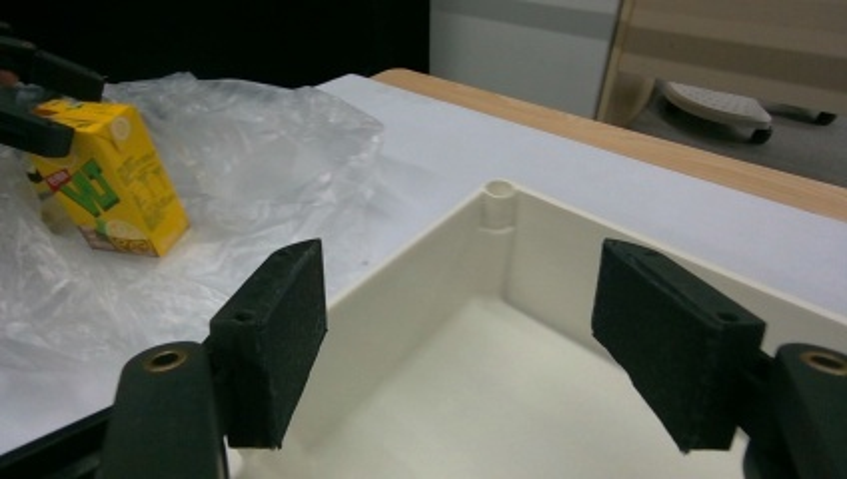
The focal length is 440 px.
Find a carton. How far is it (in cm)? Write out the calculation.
Location: (120, 188)
Opposite edges: (63, 100), (134, 252)
Size in pixels = √((134 − 63)² + (252 − 100)²) = 168 px
Actual size ≈ 11.2 cm
Depth = focal length × actual size / size in pixels = 440 × 11.2 / 168 = 29.3 cm
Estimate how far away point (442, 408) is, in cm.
22.9
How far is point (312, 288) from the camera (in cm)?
9.3
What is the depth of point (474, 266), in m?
0.264
